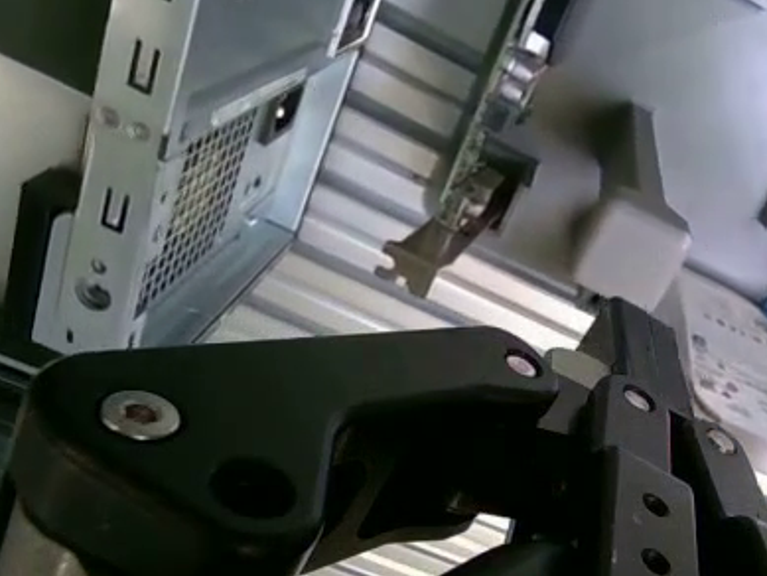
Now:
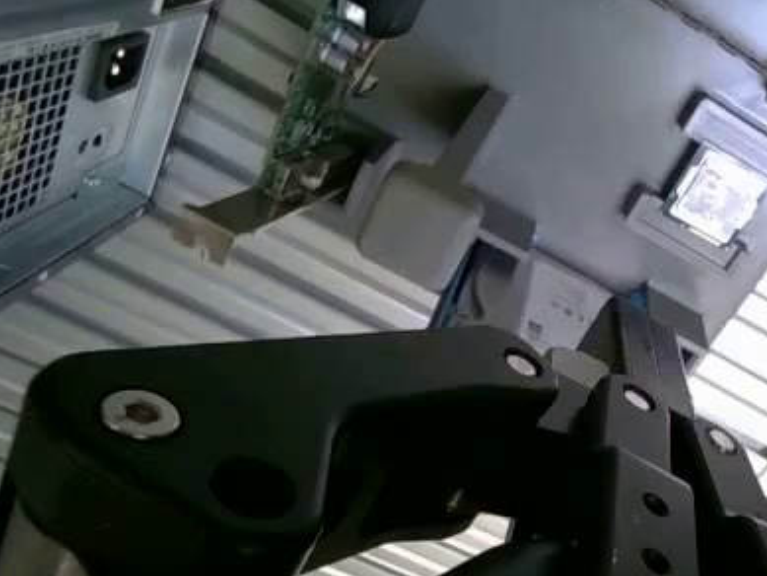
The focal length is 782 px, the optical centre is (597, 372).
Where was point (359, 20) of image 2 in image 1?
[541, 50]
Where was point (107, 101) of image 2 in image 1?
[272, 144]
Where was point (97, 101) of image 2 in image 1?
[266, 145]
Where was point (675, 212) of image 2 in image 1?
out of view
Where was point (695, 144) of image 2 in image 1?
out of view
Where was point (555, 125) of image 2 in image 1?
[696, 138]
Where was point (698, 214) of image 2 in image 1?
out of view
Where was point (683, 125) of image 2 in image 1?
out of view
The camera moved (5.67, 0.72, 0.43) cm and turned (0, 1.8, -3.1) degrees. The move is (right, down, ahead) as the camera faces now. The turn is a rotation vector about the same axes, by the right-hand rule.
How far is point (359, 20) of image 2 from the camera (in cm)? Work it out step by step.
Same point in image 1: (541, 50)
Lens distortion: small
With the camera's turn undone = (541, 50) rotated by (0, -1.8, 3.1) degrees = (534, 46)
Shift in x = 534 - 359 = 175 px
Pixels from centre = 534 - 597 = -63 px
Depth = (focal length * move right - pixels from centre * move ahead) / shift = (782 * 5.67 - (-63) * 0.43) / 175 = (4433.94 - (-27.09)) / 175 = 4461.03 / 175 = 25.5 cm
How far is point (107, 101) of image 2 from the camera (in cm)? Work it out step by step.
Same point in image 1: (272, 144)
Lens distortion: small
With the camera's turn undone = (272, 144) rotated by (0, -1.8, 3.1) degrees = (256, 123)
Shift in x = 256 - 107 = 149 px
Pixels from centre = 256 - 597 = -341 px
Depth = (focal length * move right - pixels from centre * move ahead) / shift = (782 * 5.67 - (-341) * 0.43) / 149 = (4433.94 - (-146.63)) / 149 = 4580.57 / 149 = 30.7 cm
